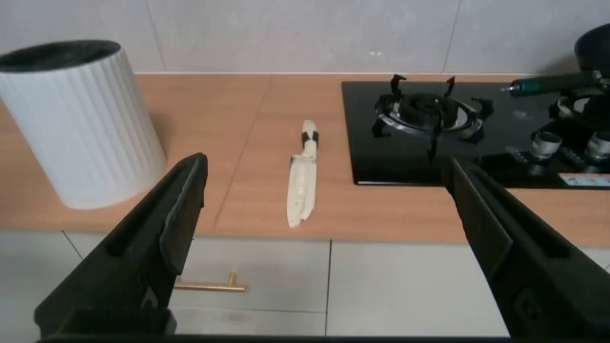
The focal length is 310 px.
Is it the spot at (x=200, y=143) or the spot at (x=233, y=49) that's closer to the camera?
the spot at (x=200, y=143)
Determine the distance from the spot at (x=522, y=154) to the spot at (x=522, y=141). Roughly is fine.
5 centimeters
Does the spot at (x=336, y=172) or the spot at (x=84, y=78) sit farther from the camera?
the spot at (x=336, y=172)
Give me the range from the camera to the spot at (x=277, y=312). Roughly is fine.
62 centimeters
